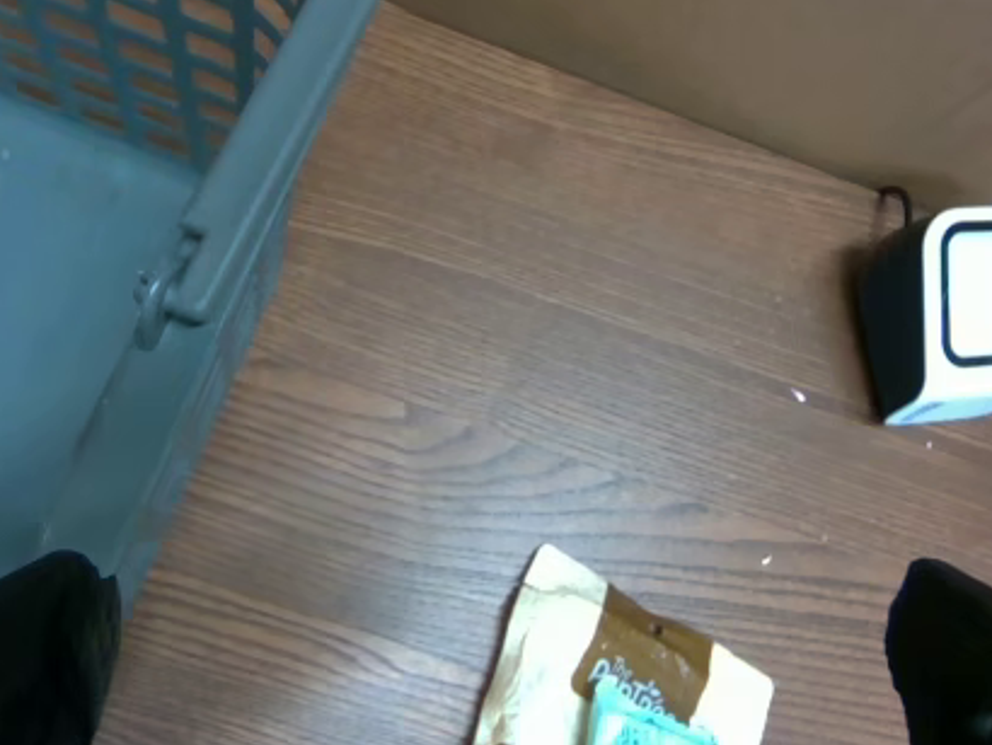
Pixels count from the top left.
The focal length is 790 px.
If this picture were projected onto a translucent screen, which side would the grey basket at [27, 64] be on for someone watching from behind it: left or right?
right
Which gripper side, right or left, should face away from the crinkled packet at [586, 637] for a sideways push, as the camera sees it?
left
